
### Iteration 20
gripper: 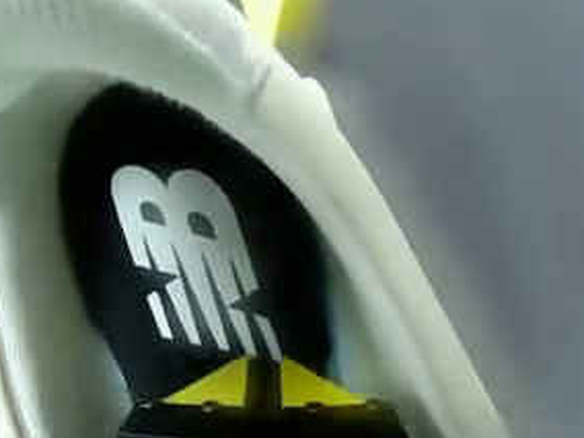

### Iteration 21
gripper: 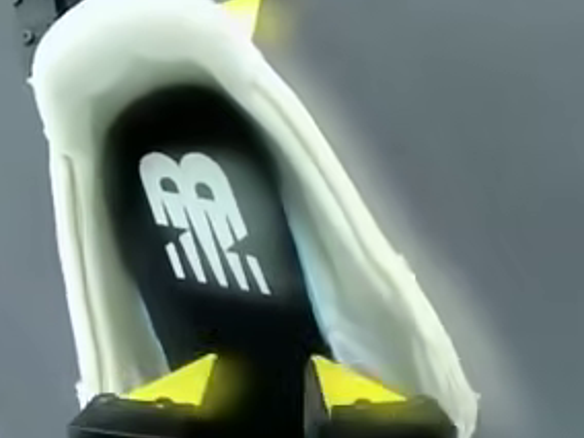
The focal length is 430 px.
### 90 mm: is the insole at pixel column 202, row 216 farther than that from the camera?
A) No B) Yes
B

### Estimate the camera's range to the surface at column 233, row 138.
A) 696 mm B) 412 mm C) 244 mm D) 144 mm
D

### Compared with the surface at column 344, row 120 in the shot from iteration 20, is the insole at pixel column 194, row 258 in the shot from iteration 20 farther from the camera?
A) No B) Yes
A

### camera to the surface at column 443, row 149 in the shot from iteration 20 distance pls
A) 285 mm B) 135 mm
B

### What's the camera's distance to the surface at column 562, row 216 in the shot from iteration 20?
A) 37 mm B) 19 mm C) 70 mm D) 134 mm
D

